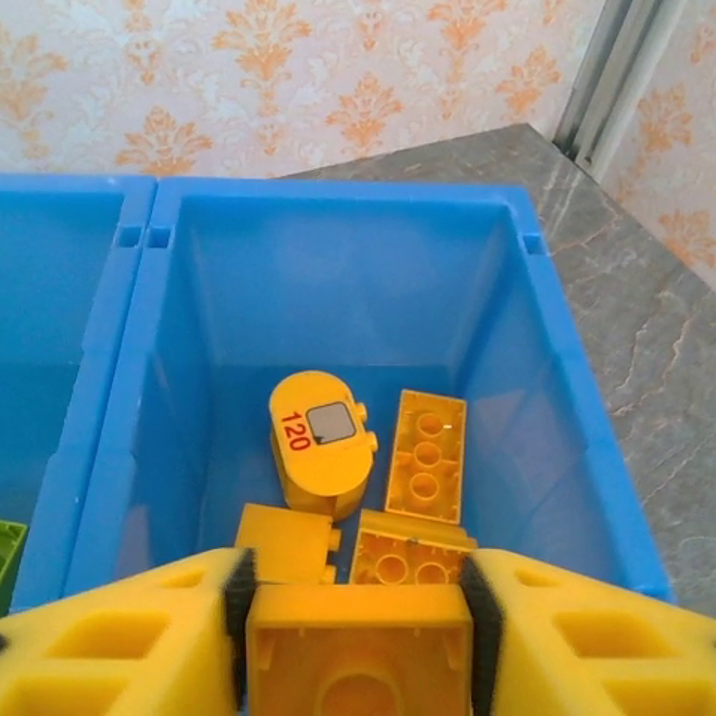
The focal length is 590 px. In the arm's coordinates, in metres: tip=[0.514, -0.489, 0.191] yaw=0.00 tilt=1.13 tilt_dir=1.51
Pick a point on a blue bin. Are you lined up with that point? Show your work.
Blue bin: at (390, 287)
Where the gripper would land if lowered vertically: (358, 576)
Gap right in the picture ≈ 0.026 m
Gap up in the picture ≈ 0.169 m
Picture right, in the arm's axes = (cos(yaw), sin(yaw)) = (cos(0.00), sin(0.00)) = (1.000, 0.000)
Picture up, in the arm's axes = (-sin(yaw), cos(yaw)) = (0.000, 1.000)
Move = gap right * picture right + gap up * picture up = 0.026 * (1.000, 0.000) + 0.169 * (0.000, 1.000) = (0.026, 0.169) m
New position = tip + move = (0.514, -0.489) + (0.026, 0.169) = (0.540, -0.320) m
Length of the move = sqrt(0.026^2 + 0.169^2) = 0.171 m
Lined up (within 0.02 m)? 0.171 >= 0.02, so no
